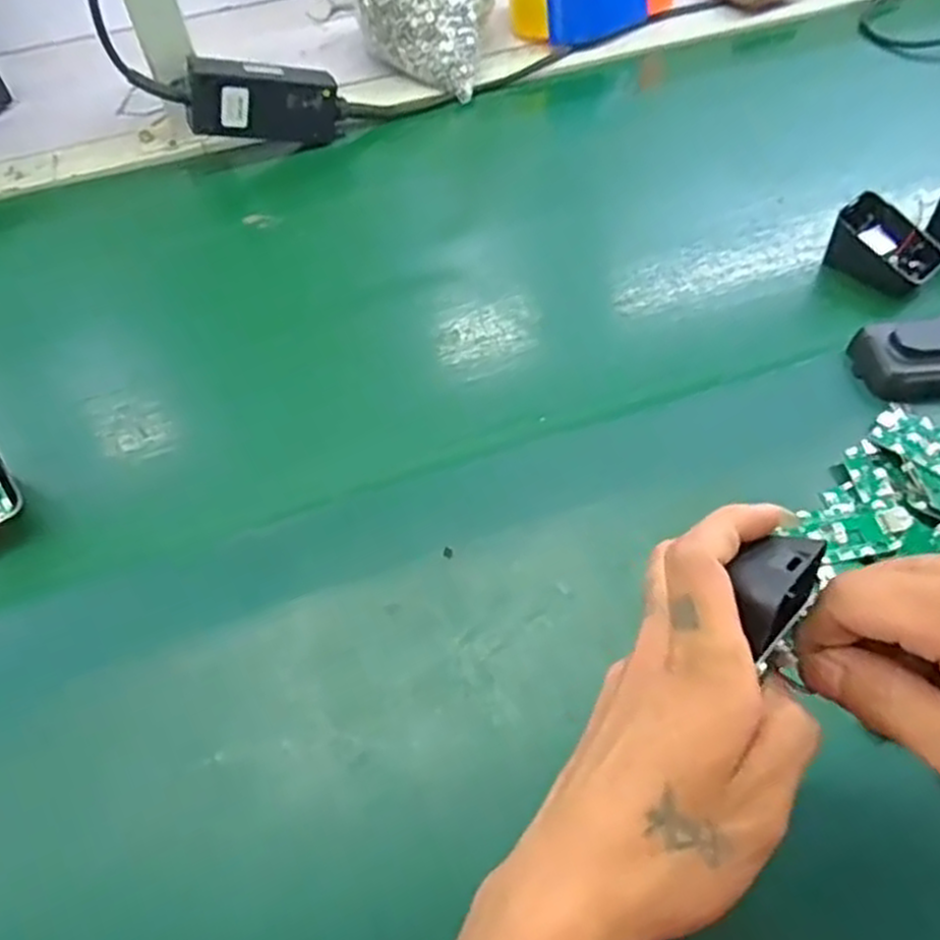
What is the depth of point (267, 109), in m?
0.604
